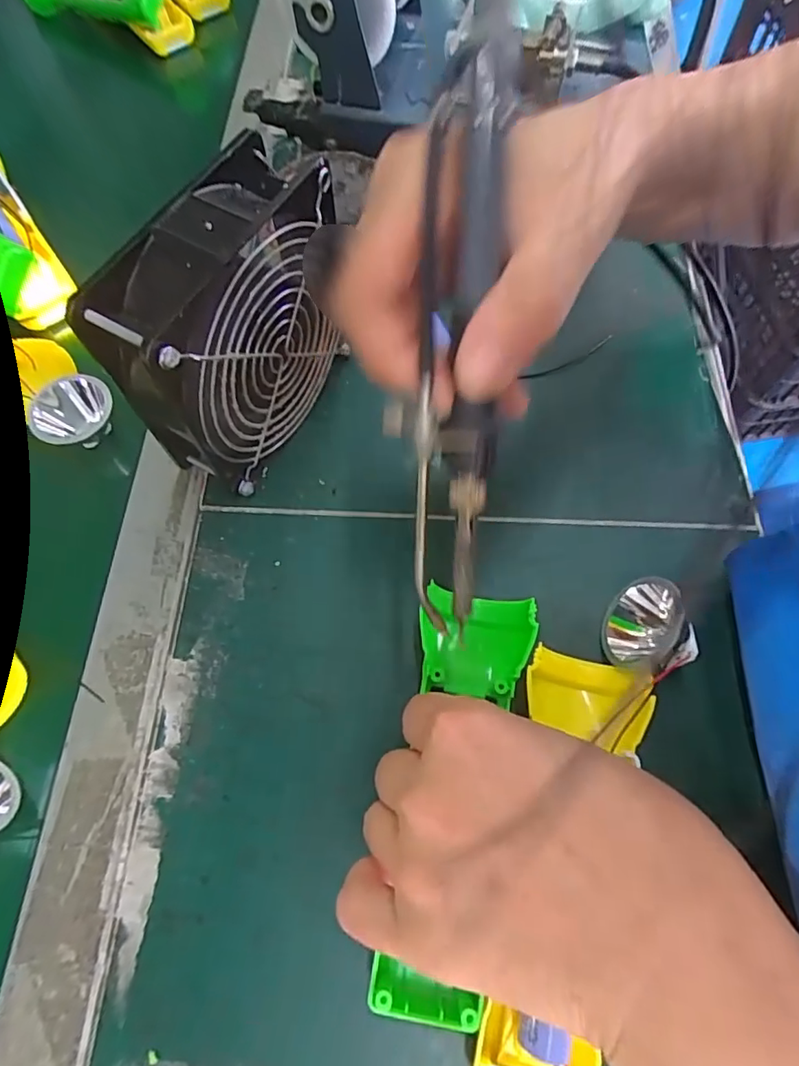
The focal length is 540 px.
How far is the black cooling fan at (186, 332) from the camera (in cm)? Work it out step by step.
Endpoints: (107, 373), (328, 160)
Physical span ≈ 14.8 cm
Apparent span = sqrt((328 - 107)^2 + (373 - 160)^2) = 307 px
Depth = focal length * physical span / apparent span = 540 * 14.8 / 307 = 26.0 cm
